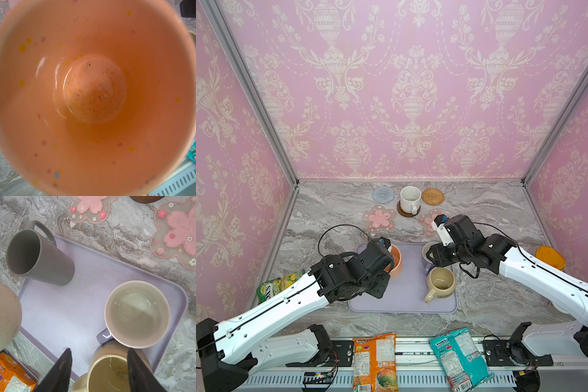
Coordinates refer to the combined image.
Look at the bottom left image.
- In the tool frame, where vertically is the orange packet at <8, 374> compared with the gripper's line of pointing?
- Around 21.6 centimeters down, I think.
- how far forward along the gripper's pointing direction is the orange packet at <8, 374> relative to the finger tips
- The orange packet at <8, 374>: 10.3 centimeters.
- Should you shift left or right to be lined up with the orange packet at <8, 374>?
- From what I can see, left.
